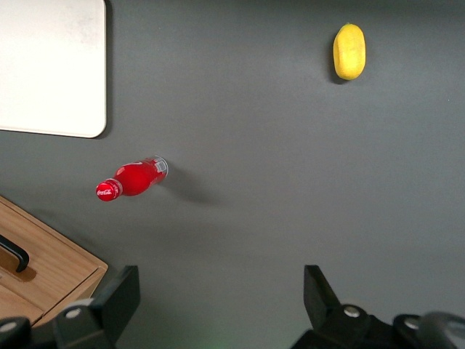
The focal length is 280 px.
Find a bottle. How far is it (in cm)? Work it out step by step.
Pixel: (134, 177)
Opposite edges: (127, 164), (136, 194)
Size in pixels = sqrt((136 - 127)**2 + (194 - 164)**2) = 31 px
Physical size ~ 5.0 cm
Distance from the camera = focal length * physical size / size in pixels = 280 * 5.0 / 31 = 45.2 cm
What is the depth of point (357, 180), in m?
0.526
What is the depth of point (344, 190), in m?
0.531
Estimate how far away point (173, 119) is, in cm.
52.5
